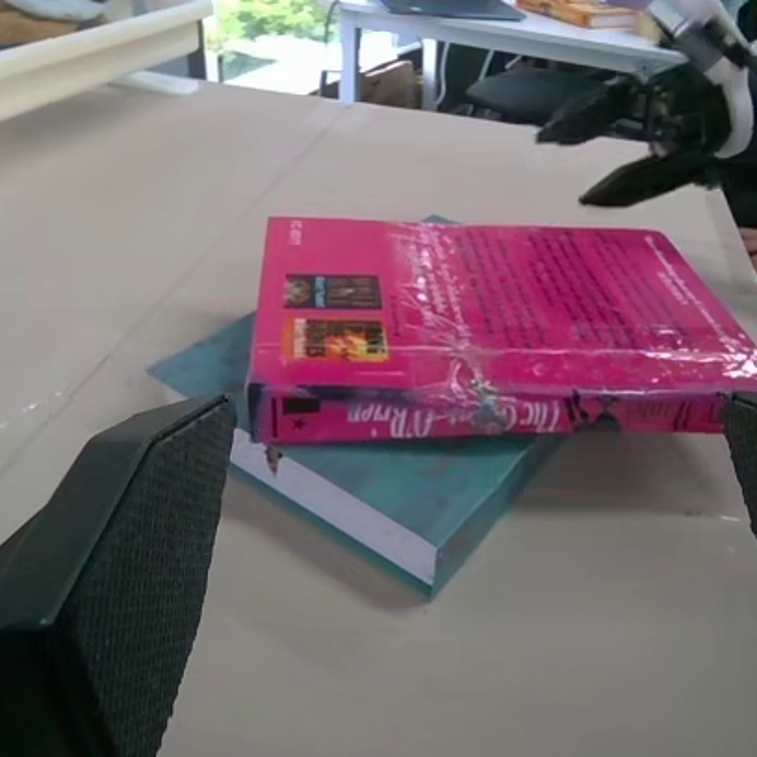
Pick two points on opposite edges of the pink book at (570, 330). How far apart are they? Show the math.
Actual span ≈ 22.4 cm
Opposite edges: (256, 330), (741, 330)
Span in the image = 741 - 256 = 485 px
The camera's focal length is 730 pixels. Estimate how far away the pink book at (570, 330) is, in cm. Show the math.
Depth = focal length * actual span / span in the image = 730 * 22.4 / 485 = 33.7 cm
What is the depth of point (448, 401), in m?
0.285
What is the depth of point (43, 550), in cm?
6.3
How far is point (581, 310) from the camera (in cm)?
34.7
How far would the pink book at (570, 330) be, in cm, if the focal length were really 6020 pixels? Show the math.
Depth = focal length * actual span / span in the image = 6020 * 22.4 / 485 = 278.0 cm
